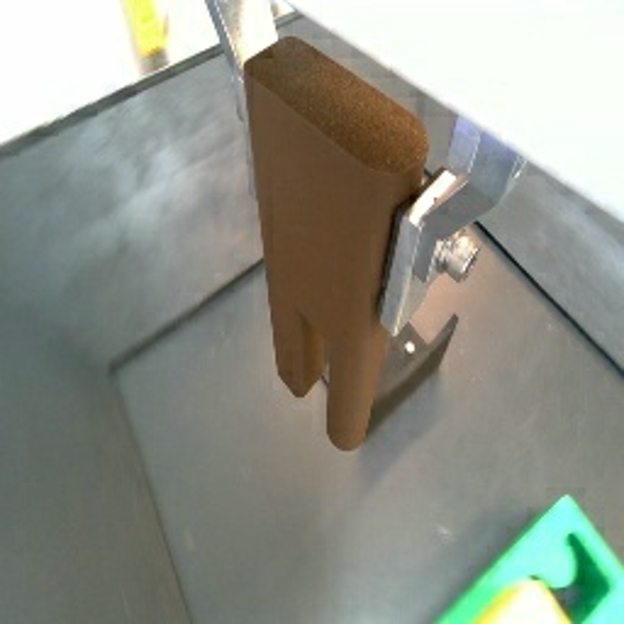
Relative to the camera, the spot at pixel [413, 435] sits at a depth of 16 in.
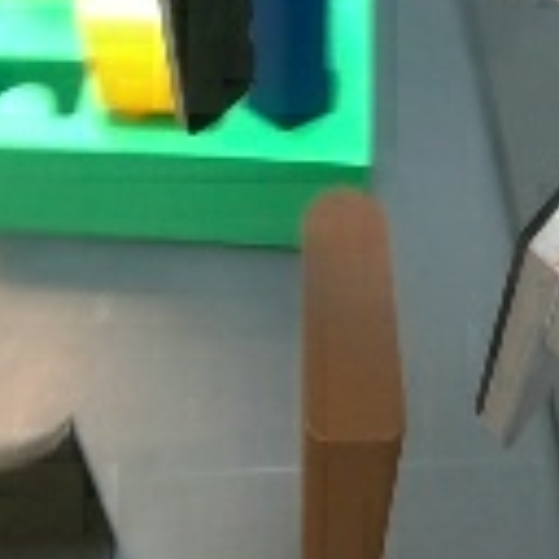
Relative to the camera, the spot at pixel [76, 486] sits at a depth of 10 in.
